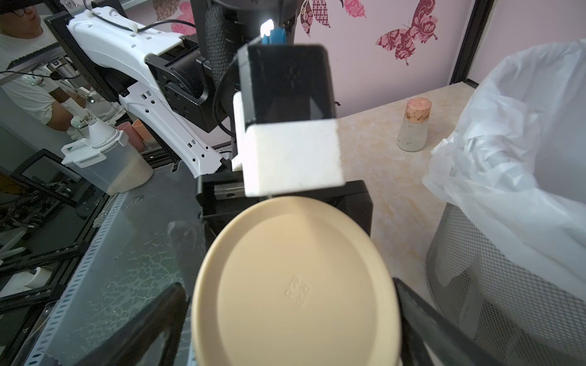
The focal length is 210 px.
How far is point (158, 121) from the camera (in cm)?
37.1
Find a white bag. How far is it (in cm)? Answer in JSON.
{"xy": [507, 168], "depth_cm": 13.3}
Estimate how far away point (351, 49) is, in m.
0.608
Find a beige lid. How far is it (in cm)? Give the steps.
Location: (296, 295)
Endpoints: (196, 281), (391, 281)
Size in pixels = 391 − 196 = 195 px
Physical size ≈ 7.4 cm
Depth = focal length × physical size / size in pixels = 210 × 7.4 / 195 = 8.0 cm
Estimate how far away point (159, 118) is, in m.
0.370
